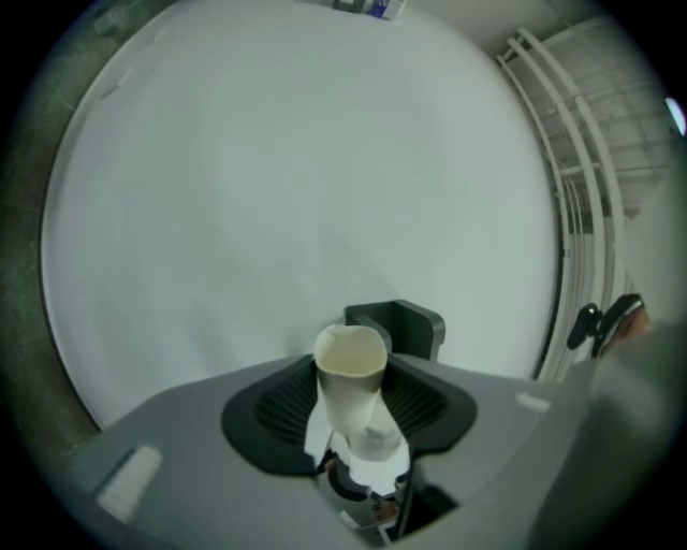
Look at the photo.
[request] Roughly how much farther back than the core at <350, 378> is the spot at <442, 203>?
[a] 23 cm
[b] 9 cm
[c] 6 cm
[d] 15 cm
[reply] [d] 15 cm
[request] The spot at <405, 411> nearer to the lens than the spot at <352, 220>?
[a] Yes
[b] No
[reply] [a] Yes
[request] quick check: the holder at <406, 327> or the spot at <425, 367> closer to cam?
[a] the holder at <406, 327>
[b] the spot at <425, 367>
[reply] [b] the spot at <425, 367>
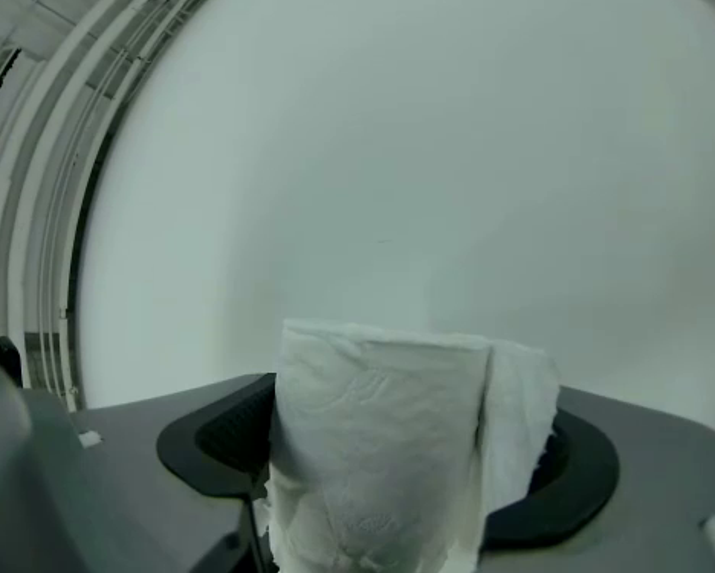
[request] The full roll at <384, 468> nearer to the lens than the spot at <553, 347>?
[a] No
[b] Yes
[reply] [b] Yes
